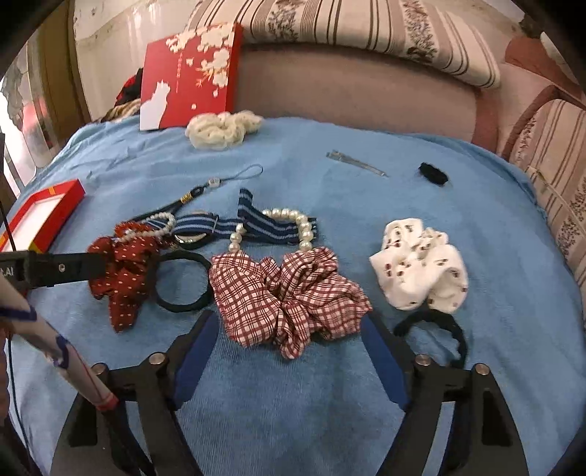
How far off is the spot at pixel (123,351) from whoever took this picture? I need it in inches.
Depth: 5 in.

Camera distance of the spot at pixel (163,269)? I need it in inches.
About 7 in from the camera.

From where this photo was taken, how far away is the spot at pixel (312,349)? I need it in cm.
I'd say 13 cm.

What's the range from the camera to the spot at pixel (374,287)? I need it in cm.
Depth: 16 cm.

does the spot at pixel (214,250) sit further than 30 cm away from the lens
No

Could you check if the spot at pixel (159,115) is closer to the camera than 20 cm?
No

